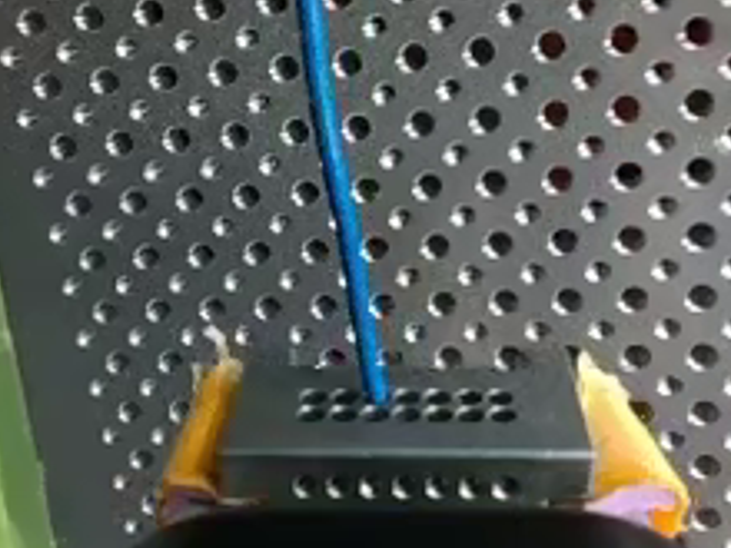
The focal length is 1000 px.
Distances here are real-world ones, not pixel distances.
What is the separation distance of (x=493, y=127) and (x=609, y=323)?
73mm

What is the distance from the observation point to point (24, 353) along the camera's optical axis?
36.9 cm

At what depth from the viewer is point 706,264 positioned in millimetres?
299

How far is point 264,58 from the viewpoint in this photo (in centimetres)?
30.5

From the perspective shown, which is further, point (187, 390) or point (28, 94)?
point (187, 390)

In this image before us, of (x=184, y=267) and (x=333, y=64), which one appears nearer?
(x=333, y=64)

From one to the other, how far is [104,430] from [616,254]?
198mm

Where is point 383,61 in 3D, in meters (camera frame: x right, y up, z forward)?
(0.005, 0.063, 0.297)

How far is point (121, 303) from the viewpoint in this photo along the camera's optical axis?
0.351m

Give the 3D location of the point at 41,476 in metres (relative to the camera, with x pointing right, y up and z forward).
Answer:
(-0.124, -0.078, 0.390)

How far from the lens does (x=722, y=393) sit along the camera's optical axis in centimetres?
31.4

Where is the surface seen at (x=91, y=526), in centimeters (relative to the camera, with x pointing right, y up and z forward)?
(-10.7, -9.8, 39.5)

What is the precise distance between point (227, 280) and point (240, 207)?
0.028 m

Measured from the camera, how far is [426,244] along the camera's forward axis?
12.56 inches

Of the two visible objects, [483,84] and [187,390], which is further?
[187,390]

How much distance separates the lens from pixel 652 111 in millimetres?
285

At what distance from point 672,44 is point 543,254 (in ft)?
0.240

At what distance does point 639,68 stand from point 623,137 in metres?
0.021

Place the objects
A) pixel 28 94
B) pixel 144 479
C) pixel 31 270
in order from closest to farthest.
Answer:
pixel 28 94 → pixel 31 270 → pixel 144 479

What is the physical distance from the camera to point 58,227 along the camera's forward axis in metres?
0.346

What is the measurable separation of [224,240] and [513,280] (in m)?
0.096

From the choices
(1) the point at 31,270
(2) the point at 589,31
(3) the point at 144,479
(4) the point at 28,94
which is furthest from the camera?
(3) the point at 144,479

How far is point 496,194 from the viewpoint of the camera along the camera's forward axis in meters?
0.307
